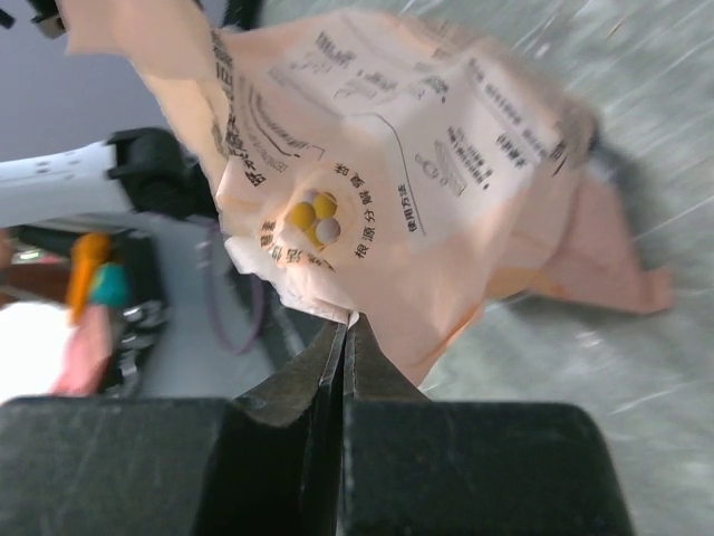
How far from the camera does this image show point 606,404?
23.2 cm

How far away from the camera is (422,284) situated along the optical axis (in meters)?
0.17

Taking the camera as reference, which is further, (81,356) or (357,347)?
(81,356)

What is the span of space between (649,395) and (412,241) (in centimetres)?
15.3

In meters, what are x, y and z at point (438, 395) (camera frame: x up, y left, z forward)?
(-0.092, -0.052, 0.310)

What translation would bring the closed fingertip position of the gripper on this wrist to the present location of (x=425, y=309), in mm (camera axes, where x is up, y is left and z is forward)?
(2, -28, 19)

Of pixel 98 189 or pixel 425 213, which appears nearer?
pixel 425 213

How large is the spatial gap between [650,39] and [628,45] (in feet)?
0.04

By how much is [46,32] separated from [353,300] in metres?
0.25

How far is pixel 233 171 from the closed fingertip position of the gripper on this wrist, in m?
0.07

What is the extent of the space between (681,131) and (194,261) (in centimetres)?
60.2

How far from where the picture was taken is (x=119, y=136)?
1.536ft

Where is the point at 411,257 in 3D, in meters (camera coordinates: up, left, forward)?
(0.003, -0.018, 0.169)

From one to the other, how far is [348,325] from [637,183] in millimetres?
196

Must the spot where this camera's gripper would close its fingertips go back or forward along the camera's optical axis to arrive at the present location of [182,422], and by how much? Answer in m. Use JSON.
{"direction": "back", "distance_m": 0.116}

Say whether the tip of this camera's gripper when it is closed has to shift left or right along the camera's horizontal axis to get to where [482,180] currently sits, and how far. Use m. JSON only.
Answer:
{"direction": "right", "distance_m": 0.054}

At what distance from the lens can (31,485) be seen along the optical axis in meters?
0.03

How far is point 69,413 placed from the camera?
0.03 meters

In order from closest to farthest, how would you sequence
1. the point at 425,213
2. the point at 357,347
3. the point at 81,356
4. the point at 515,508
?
the point at 515,508 < the point at 357,347 < the point at 425,213 < the point at 81,356

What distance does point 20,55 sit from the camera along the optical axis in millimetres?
603

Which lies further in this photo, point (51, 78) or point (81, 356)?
point (81, 356)

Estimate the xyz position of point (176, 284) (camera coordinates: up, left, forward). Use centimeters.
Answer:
(-2.9, 29.8, 69.2)

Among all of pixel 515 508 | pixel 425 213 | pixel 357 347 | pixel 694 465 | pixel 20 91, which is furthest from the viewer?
pixel 20 91

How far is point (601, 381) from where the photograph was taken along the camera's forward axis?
0.23 m

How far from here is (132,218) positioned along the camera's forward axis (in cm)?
77.9

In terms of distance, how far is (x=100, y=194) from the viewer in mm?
456

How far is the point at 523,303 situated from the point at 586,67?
14.8cm
